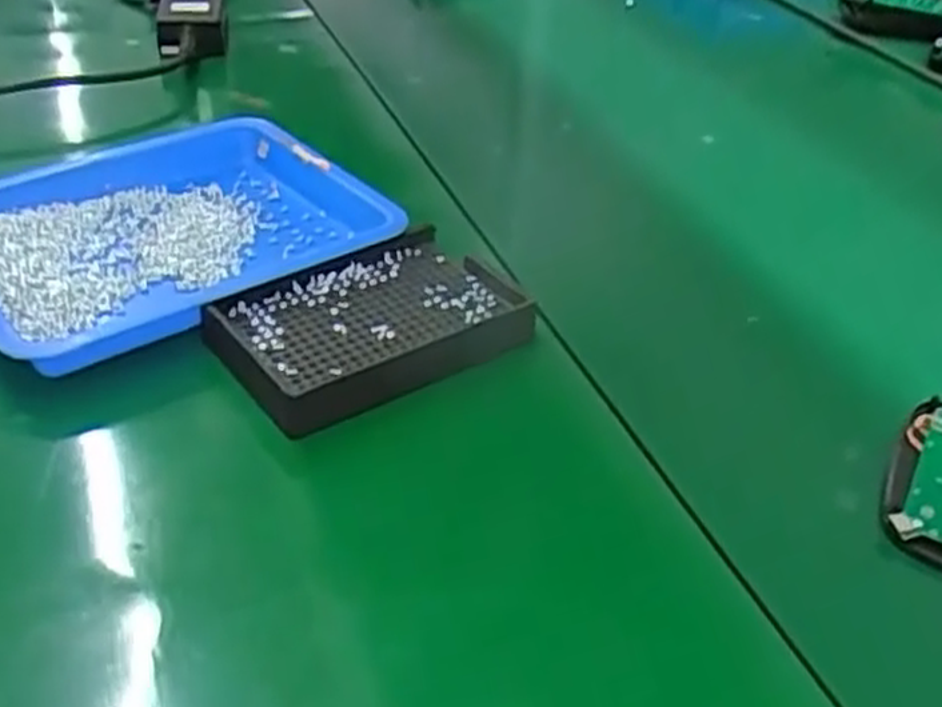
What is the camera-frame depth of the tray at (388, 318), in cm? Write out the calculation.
Edges: (235, 379), (494, 273)
Physical size across the view: about 13.5 cm
Size in pixels = sqrt((494 - 235)^2 + (379 - 273)^2) = 280 px
Focal length: about 1000 px
Distance = focal length * physical size / size in pixels = 1000 * 13.5 / 280 = 48.2 cm
